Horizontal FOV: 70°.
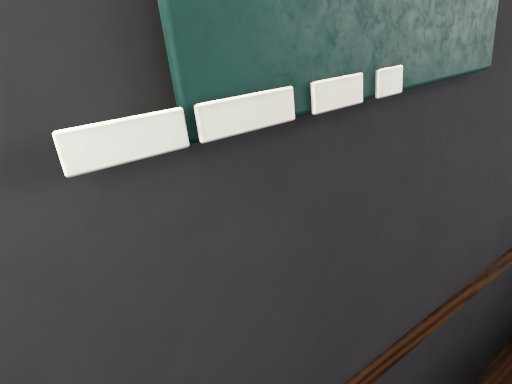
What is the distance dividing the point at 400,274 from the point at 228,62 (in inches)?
39.15

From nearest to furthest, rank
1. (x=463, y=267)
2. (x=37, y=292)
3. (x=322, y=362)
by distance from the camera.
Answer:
1. (x=37, y=292)
2. (x=322, y=362)
3. (x=463, y=267)

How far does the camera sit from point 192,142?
0.65 m

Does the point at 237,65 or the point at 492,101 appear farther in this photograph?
the point at 492,101

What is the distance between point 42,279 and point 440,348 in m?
1.69

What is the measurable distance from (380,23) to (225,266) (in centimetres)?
65.9

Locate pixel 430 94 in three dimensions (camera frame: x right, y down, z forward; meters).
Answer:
(0.536, -0.299, 1.124)

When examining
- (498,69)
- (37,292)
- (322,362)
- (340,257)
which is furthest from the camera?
(498,69)

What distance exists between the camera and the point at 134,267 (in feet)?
2.28

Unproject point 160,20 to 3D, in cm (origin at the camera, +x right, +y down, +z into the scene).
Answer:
(-16.0, -28.7, 61.4)

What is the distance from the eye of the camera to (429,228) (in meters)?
1.33

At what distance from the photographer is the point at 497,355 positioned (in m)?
2.19

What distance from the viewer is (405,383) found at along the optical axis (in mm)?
1532

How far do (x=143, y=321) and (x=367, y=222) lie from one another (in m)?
0.69

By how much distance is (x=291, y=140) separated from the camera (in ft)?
2.77

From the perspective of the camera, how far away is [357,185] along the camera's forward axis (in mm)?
1026

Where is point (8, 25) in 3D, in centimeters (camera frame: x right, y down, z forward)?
(-33.8, -22.8, 50.0)

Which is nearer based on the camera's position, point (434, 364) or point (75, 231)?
point (75, 231)

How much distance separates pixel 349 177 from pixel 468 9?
1.934 feet

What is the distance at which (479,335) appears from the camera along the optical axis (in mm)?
1922

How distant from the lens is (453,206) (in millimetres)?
1394

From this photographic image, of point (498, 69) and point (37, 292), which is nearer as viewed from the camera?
point (37, 292)

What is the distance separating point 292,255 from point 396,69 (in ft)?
1.73
